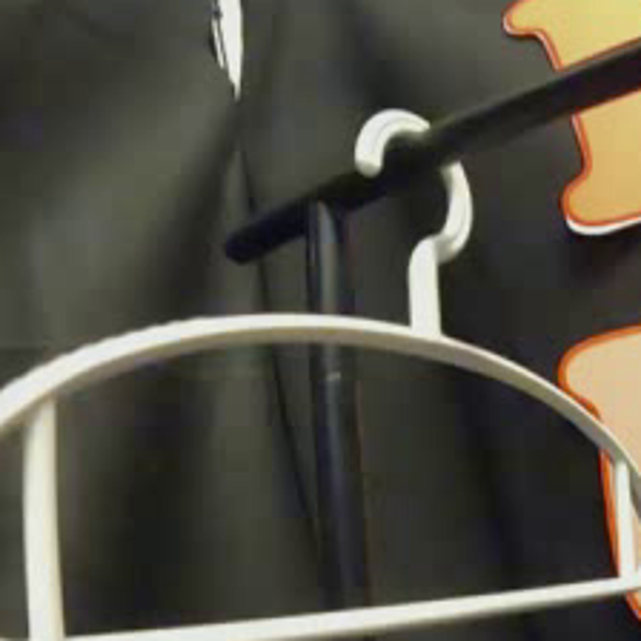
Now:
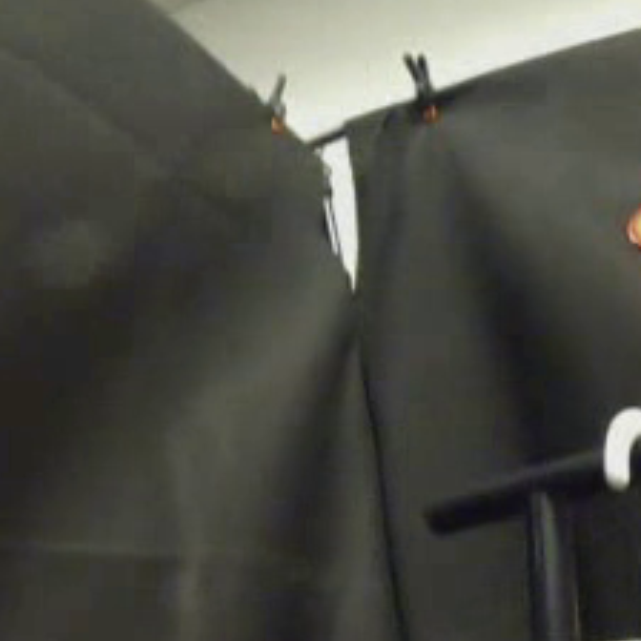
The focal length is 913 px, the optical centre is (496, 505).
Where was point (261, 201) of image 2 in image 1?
[138, 22]
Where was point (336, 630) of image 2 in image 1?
[213, 428]
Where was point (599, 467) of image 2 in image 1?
[359, 165]
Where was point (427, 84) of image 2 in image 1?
out of view
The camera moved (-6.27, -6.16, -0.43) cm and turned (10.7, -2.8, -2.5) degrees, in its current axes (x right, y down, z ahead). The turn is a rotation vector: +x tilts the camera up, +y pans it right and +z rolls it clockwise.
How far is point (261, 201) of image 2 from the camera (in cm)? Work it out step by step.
Match in image 1: (138, 22)
Lens distortion: too large to triangulate
Depth by eye ≈ 83.4 cm
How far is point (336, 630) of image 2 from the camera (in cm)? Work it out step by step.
Match in image 1: (213, 428)
Lens distortion: too large to triangulate
Depth by eye ≈ 73.1 cm
